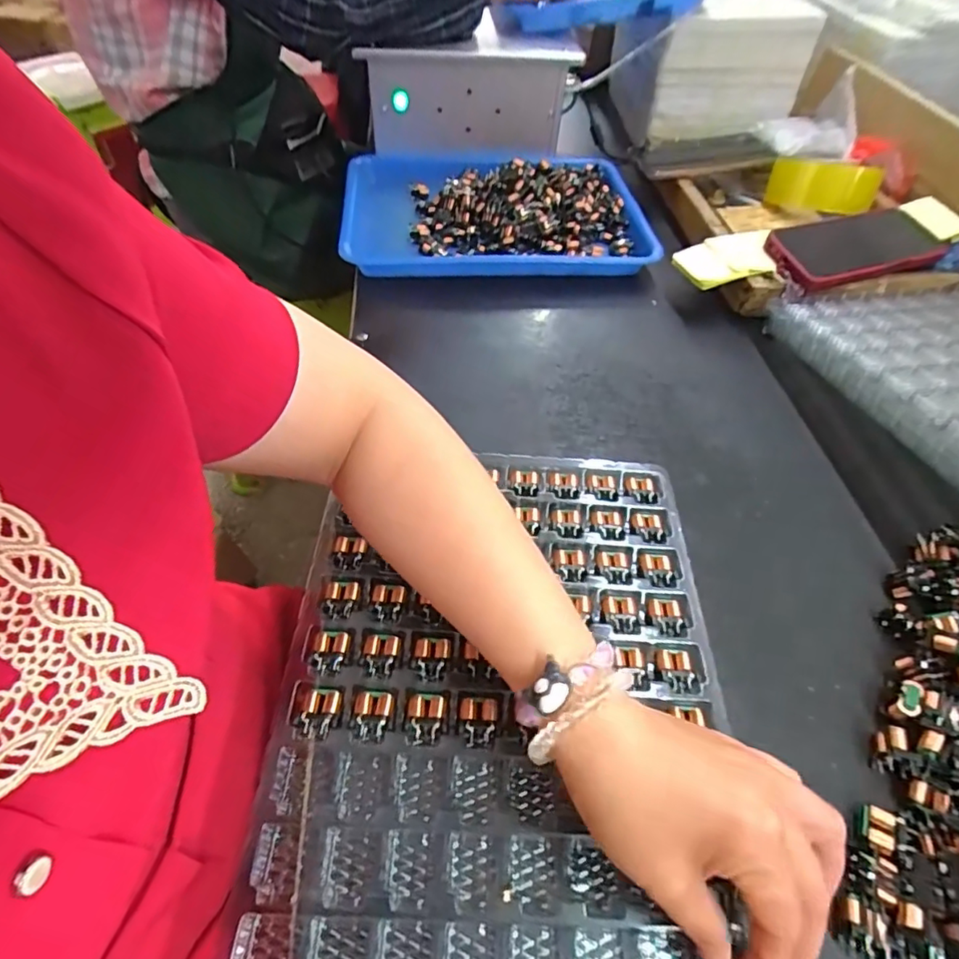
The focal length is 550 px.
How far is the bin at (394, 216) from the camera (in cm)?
62.5
